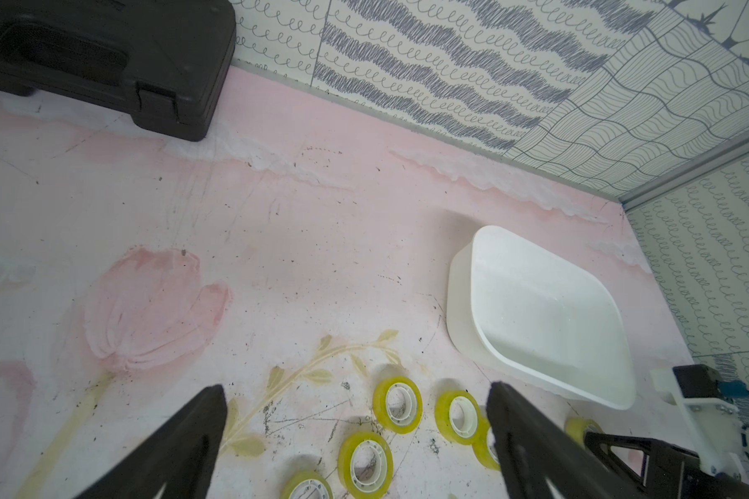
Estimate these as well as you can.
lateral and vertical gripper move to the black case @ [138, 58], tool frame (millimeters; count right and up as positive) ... -218, 116
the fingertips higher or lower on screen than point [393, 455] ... higher
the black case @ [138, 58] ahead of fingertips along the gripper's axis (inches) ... 10.4
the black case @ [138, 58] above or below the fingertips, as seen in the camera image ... above
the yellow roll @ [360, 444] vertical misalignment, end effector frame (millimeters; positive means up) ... -182
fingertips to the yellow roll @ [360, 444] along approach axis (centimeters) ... 8.9
